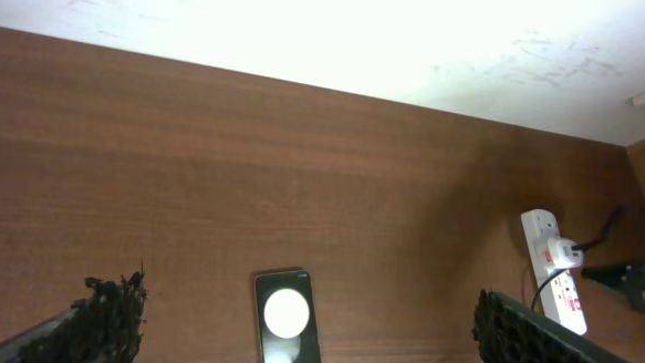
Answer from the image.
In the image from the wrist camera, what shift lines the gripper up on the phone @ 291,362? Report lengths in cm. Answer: Left 2.8 centimetres, down 30.3 centimetres
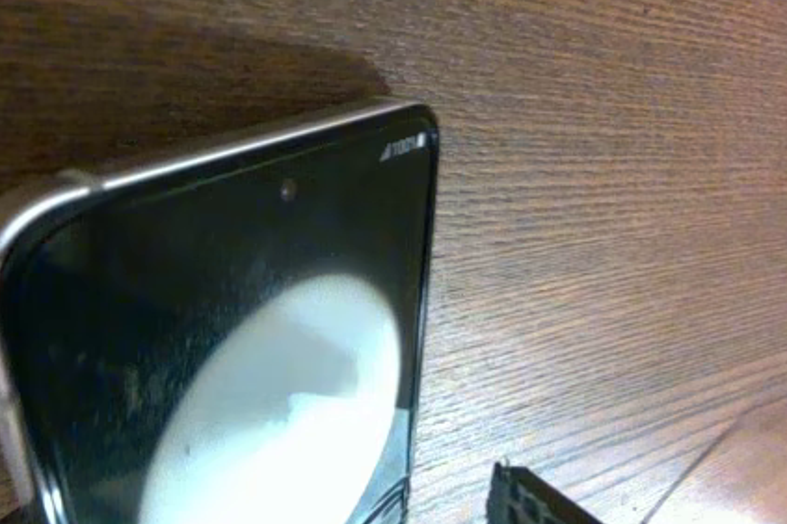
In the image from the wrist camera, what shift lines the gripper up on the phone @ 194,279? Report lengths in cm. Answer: Left 1.4 centimetres, up 4.0 centimetres
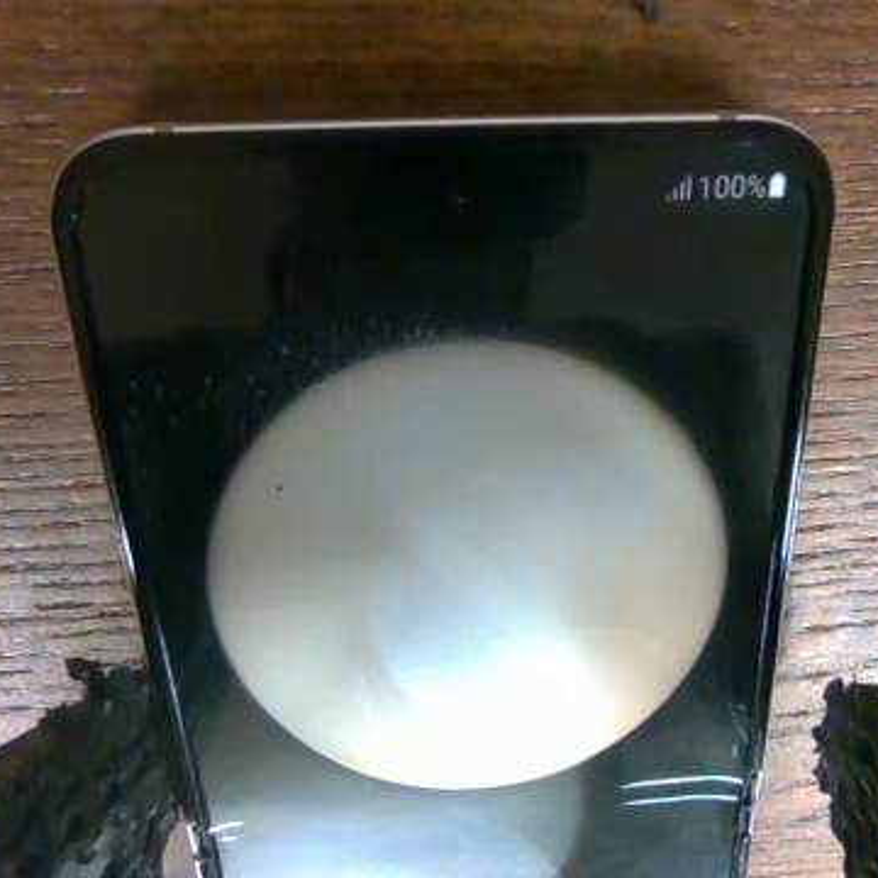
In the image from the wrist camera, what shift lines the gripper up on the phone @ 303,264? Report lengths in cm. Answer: Left 1.9 centimetres, up 5.5 centimetres
